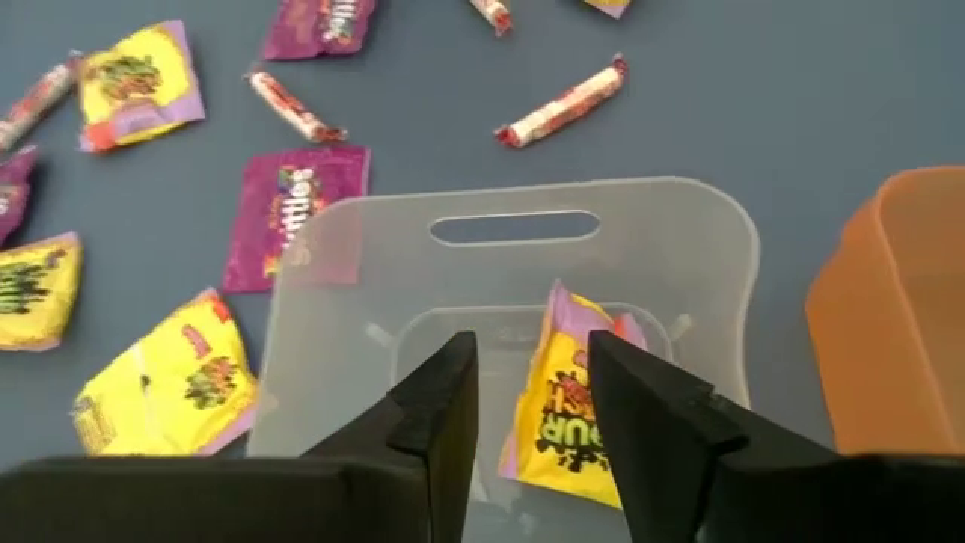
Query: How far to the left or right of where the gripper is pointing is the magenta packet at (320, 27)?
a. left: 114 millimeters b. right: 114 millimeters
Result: a
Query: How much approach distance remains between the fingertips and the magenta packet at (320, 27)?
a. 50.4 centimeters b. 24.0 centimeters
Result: b
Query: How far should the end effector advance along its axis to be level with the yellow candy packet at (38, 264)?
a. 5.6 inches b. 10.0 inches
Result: a
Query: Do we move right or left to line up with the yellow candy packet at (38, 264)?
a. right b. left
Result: b
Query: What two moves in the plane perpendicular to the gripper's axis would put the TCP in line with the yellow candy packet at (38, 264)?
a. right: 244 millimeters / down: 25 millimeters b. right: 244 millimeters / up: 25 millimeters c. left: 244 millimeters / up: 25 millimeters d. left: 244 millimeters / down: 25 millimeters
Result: d
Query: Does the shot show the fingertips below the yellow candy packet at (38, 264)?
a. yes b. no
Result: a
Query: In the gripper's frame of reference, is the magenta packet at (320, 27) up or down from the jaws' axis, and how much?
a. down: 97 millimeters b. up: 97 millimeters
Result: b
